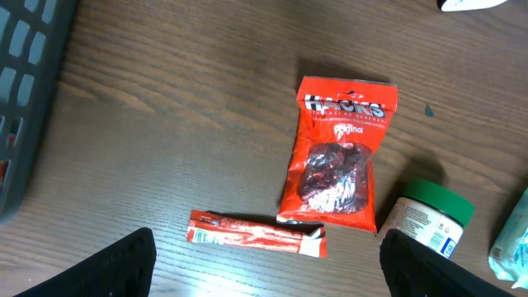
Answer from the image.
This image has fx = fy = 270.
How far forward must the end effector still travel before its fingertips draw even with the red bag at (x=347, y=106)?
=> 19.8 centimeters
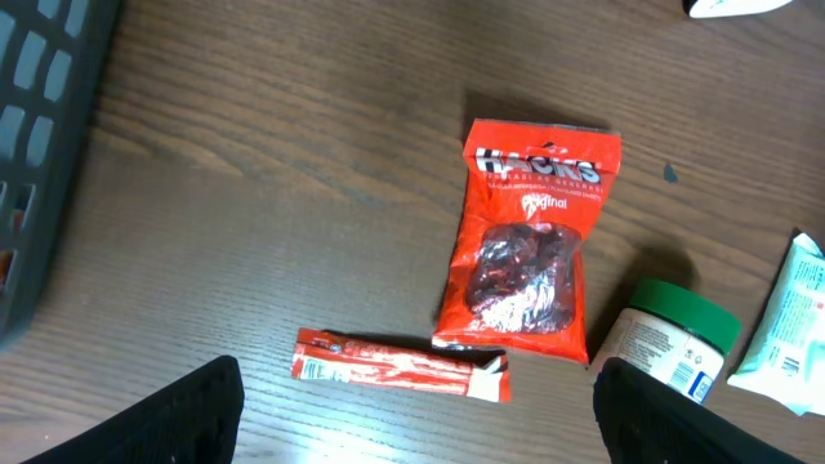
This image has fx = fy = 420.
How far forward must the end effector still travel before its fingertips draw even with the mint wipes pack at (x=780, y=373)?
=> 17.3 centimeters
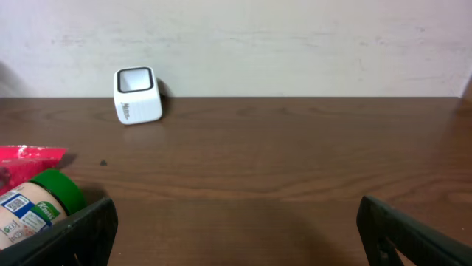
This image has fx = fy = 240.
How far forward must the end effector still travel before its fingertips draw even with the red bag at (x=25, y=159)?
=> 21.9 centimeters
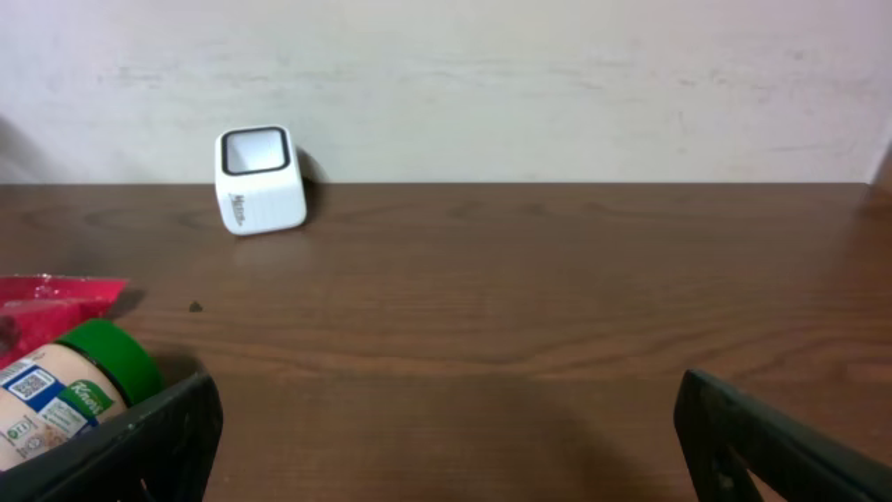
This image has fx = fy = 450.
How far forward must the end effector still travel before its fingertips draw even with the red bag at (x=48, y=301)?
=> 21.8 centimeters
